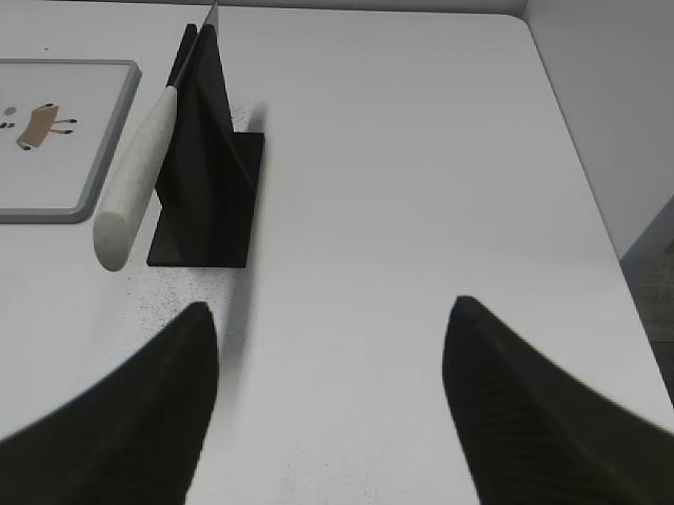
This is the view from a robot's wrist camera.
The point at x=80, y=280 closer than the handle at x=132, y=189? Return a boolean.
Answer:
False
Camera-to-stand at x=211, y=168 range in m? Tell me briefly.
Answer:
Maybe 0.406 m.
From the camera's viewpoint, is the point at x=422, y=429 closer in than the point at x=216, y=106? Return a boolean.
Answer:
True
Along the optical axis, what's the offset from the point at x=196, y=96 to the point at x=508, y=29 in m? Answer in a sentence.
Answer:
My estimate is 0.256 m.
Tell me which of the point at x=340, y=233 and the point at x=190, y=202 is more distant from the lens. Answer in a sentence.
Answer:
The point at x=340, y=233 is more distant.
